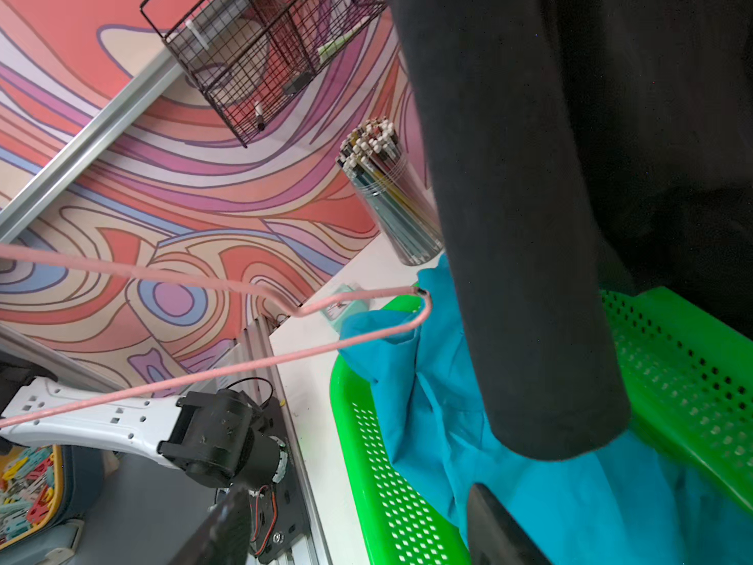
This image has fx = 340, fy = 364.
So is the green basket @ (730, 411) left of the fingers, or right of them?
right

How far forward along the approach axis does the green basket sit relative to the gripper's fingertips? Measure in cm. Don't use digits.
eleven centimetres

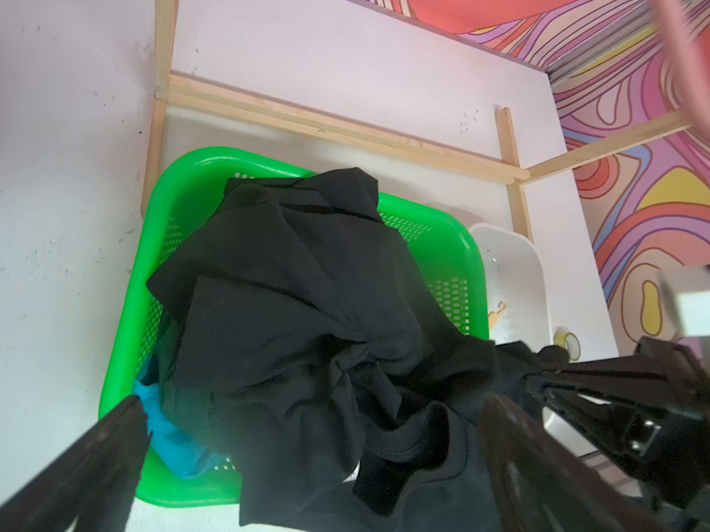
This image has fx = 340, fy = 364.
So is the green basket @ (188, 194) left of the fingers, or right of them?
left

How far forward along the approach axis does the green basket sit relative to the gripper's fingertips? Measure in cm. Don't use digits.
twenty-three centimetres

